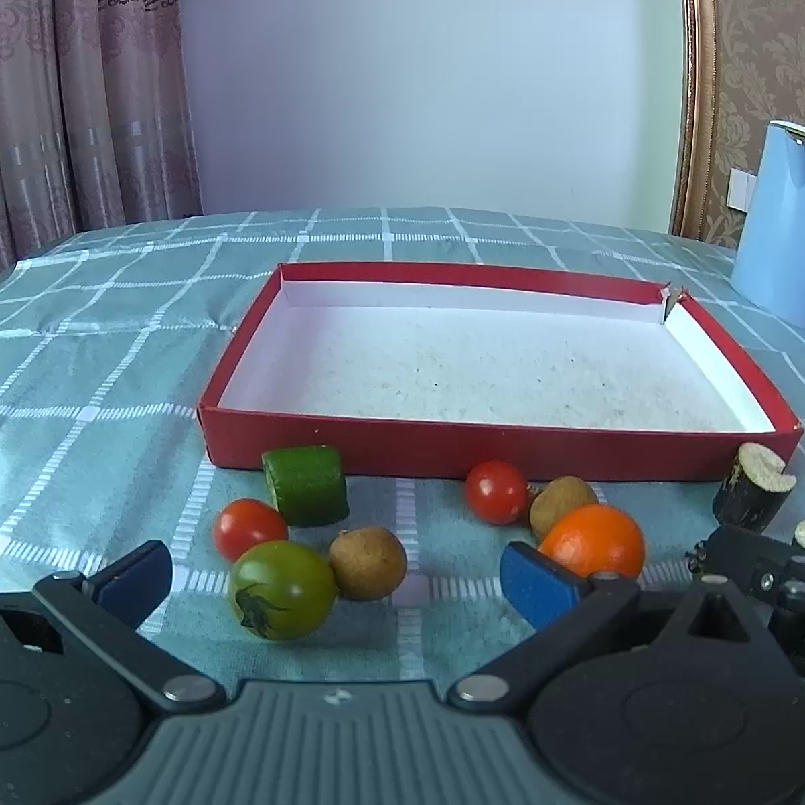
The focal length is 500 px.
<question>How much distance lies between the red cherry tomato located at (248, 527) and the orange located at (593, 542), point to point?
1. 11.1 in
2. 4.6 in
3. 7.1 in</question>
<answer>2. 4.6 in</answer>
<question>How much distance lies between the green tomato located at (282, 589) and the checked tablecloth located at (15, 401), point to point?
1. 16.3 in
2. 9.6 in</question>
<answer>2. 9.6 in</answer>
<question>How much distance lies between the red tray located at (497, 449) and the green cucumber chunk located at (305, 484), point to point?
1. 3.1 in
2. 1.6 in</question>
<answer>1. 3.1 in</answer>
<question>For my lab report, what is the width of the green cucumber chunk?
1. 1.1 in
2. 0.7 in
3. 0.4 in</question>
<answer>1. 1.1 in</answer>
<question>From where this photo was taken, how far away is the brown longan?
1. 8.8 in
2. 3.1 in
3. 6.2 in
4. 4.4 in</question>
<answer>3. 6.2 in</answer>
